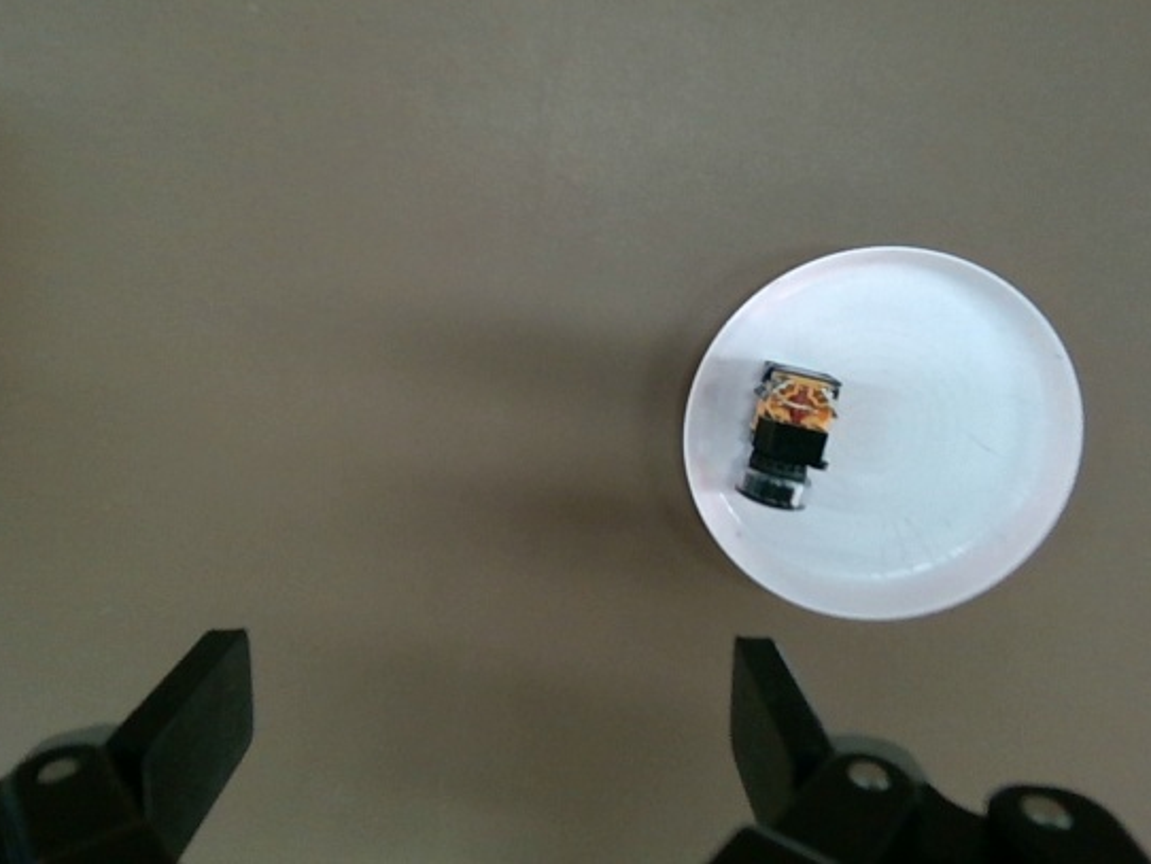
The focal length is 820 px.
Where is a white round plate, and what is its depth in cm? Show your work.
Location: (946, 480)
Endpoints: (684, 433), (1081, 433)
Span in the image = 1081 − 684 = 397 px
Physical span ≈ 18.6 cm
Distance = focal length × physical span / span in the image = 820 × 18.6 / 397 = 38.4 cm
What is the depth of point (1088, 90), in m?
0.372
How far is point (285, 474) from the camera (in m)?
0.447
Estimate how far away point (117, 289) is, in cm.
43.9
